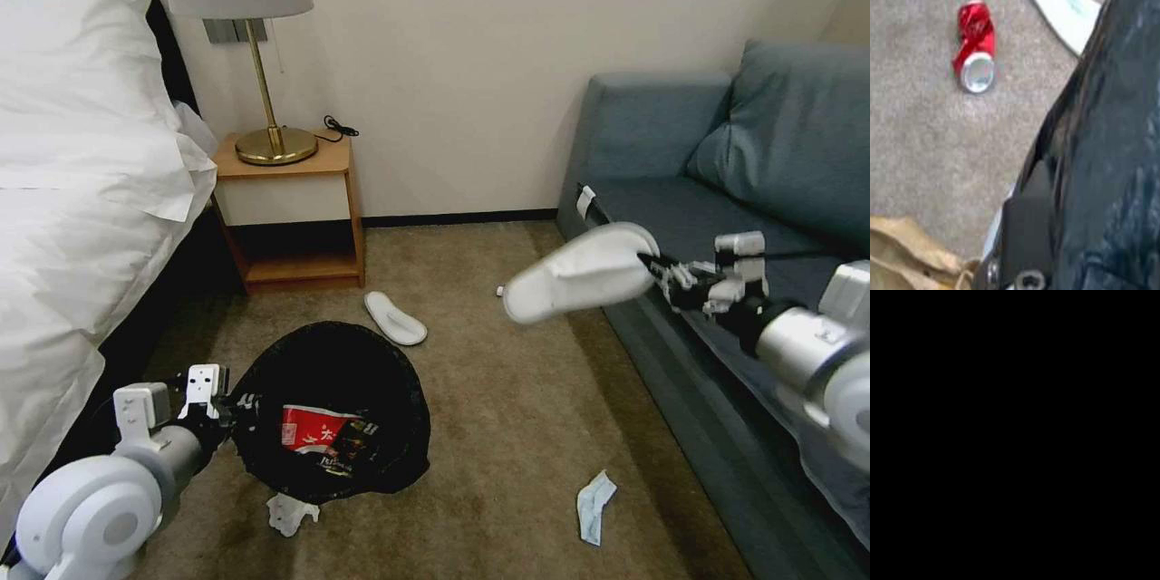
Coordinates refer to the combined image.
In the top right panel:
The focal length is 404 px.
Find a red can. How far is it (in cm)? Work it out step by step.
Location: (974, 44)
Edges: (959, 46), (995, 47)
Size in pixels = √((995 - 959)² + (47 - 46)²) = 36 px
Real size ≈ 5.5 cm
Distance from the camera = focal length · real size / size in pixels = 404 · 5.5 / 36 = 61.7 cm
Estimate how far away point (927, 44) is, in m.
0.651
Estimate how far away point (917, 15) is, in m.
0.674
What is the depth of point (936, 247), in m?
0.470
